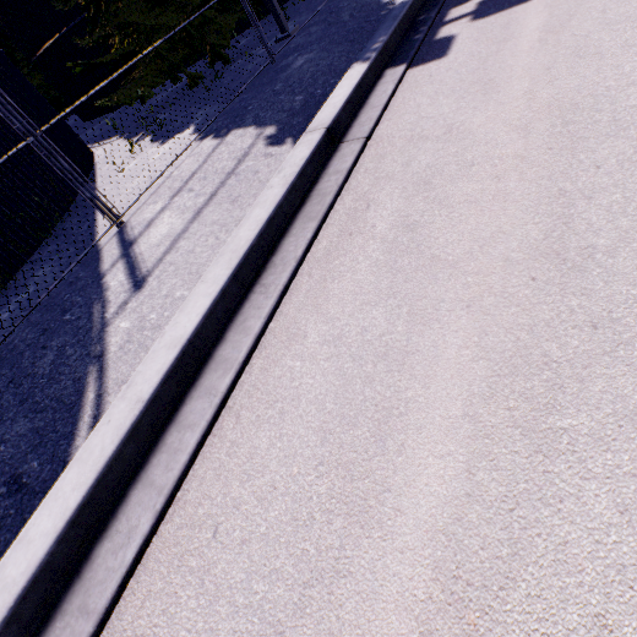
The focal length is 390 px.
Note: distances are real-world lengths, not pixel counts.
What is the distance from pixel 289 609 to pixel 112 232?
554 centimetres

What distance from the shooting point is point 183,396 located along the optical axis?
282 cm

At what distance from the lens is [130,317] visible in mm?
4219

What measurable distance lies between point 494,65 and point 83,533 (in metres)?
5.31

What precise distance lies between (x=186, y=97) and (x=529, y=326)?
11.2 m

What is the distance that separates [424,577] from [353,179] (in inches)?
127

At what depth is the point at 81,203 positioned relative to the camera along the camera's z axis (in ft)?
25.4

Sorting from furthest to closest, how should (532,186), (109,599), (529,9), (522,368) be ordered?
(529,9), (532,186), (109,599), (522,368)

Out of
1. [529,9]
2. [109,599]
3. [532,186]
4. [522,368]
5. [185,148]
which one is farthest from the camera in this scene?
[185,148]

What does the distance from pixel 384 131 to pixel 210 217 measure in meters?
2.39

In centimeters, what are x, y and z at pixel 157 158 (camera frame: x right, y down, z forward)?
(-313, -312, 732)

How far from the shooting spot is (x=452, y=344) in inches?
86.8

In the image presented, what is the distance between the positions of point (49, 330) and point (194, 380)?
9.24 feet

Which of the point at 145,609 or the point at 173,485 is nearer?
the point at 145,609

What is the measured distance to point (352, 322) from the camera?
8.65 feet

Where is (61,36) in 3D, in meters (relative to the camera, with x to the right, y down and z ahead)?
(-9.70, -10.68, 13.82)

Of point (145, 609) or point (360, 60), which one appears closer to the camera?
point (145, 609)

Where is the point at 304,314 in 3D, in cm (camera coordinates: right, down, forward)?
(-11, -4, 290)

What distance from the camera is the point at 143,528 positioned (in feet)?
7.49

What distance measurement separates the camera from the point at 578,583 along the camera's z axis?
56.6 inches

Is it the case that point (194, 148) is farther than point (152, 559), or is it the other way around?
point (194, 148)

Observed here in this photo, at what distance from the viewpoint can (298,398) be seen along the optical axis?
2.45 metres

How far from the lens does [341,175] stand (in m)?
3.80
